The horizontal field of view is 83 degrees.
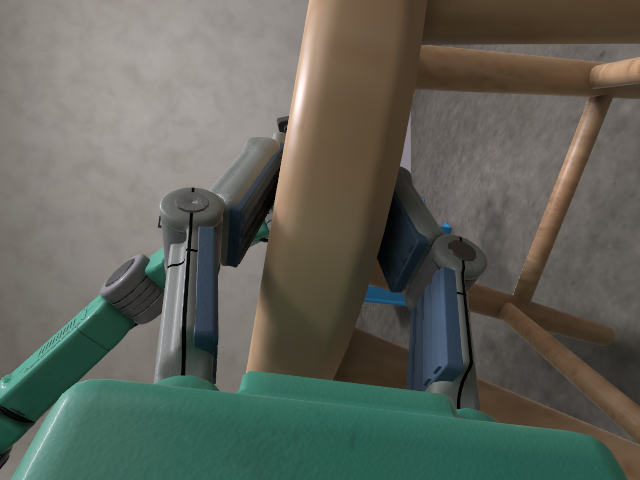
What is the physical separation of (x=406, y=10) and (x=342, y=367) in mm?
137

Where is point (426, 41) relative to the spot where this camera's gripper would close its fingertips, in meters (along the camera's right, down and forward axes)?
(0.039, -0.060, 0.013)

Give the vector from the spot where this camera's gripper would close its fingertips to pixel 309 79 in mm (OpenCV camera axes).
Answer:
(-4, -23, -38)

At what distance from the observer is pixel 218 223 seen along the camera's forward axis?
90mm

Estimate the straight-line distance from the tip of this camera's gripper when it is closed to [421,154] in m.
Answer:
1.37

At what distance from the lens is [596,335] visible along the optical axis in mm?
453

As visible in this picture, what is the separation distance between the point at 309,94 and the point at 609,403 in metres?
0.31

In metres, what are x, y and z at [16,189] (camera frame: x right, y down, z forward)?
(-1.995, -0.332, 2.390)

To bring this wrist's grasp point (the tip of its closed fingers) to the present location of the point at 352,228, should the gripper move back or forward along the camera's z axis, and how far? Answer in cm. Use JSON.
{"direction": "back", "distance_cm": 3.2}

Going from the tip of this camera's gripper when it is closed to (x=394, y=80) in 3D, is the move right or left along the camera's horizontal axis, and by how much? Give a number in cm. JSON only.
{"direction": "right", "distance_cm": 1.7}

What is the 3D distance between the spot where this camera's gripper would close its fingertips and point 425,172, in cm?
129.0

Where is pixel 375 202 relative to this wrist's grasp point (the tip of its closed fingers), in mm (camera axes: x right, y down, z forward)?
(13, 6, -31)

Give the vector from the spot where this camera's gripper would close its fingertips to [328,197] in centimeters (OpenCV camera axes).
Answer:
(0.1, 0.5, -3.5)

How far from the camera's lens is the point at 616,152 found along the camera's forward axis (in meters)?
0.58

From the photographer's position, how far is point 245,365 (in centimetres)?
272.5

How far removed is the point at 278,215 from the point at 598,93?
39.6cm

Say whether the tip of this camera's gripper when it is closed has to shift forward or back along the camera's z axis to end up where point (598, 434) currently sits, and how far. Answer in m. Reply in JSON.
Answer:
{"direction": "forward", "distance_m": 0.050}

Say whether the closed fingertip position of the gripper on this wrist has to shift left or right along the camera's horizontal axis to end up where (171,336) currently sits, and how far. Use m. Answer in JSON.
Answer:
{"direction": "left", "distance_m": 0.029}

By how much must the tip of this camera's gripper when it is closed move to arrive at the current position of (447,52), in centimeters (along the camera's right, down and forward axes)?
(10.1, -13.5, 16.7)

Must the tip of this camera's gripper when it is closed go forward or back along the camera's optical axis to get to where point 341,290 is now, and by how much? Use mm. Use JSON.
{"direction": "back", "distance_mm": 26}
